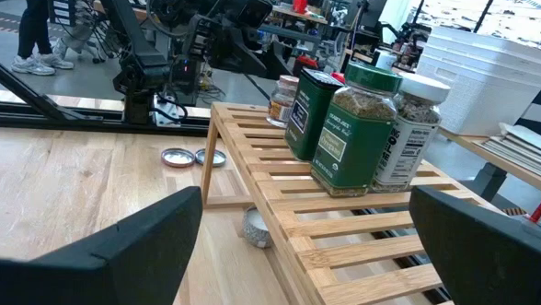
> What distance is the point at [189, 144] from the camera at?
about 64.0 centimetres
> What distance is the point at [59, 123] from the camera at?
about 57.5 centimetres
> What distance is the point at [395, 87] from the camera at?
about 22.6 centimetres
> What distance is the point at [175, 287] from the camera at?
about 8.8 centimetres
> What distance is the point at [489, 217] from the camera at?
about 7.6 centimetres
> What distance is the point at [281, 78] from the camera at?
about 36.6 centimetres
> From the camera, how far is the point at [36, 85]?
about 232.8 centimetres
> Report the point-to-point distance between the point at [175, 287] and the point at [36, 85].
about 290.7 centimetres
